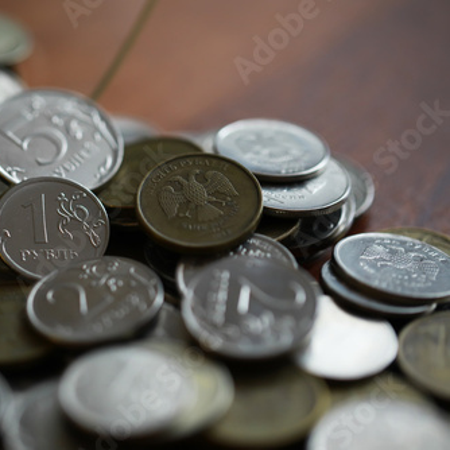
**Question:** What's the camera's distance to the bronze-colored coin @ x=200, y=204 (m)?
**Answer:** 0.193 metres

**Question:** Estimate the real-world distance between the bronze-colored coin @ x=200, y=204 and the silver coin @ x=53, y=139. (Unit: m)
**Answer:** 0.033 metres

**Question:** Distance from camera: which is greater, the spot at pixel x=260, y=135 or the spot at pixel x=143, y=85?
**Answer:** the spot at pixel x=143, y=85

